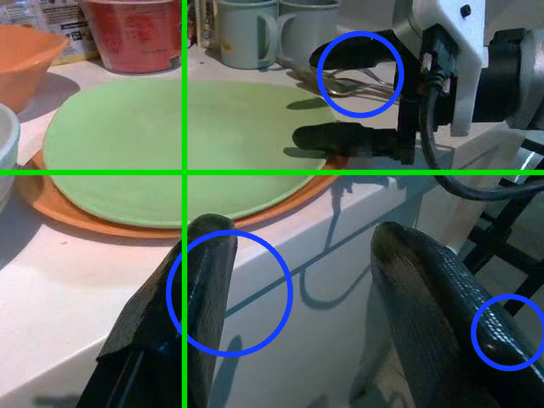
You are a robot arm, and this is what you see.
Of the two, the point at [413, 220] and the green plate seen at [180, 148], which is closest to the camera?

the green plate seen at [180, 148]

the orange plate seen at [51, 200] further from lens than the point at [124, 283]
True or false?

true

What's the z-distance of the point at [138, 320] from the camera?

approx. 0.06 meters

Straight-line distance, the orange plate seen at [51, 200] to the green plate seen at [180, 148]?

approx. 0.10 meters

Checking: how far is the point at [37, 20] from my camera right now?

approx. 0.42 meters

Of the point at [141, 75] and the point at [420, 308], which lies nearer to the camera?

the point at [420, 308]

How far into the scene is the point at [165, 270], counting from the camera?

approx. 0.07 meters

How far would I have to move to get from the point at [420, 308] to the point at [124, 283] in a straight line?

approx. 0.16 meters

